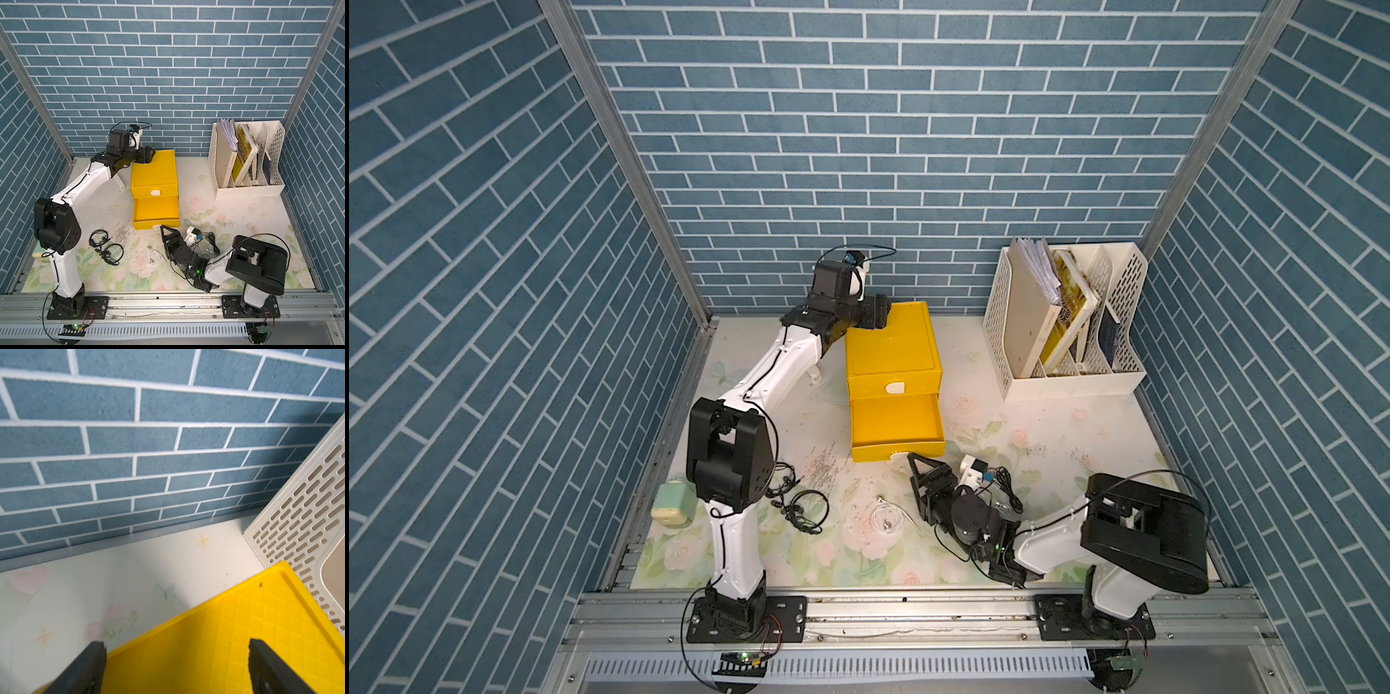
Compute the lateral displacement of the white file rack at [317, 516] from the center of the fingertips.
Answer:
Right: 9.3 inches.
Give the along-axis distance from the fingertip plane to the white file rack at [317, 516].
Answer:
9.2 inches.
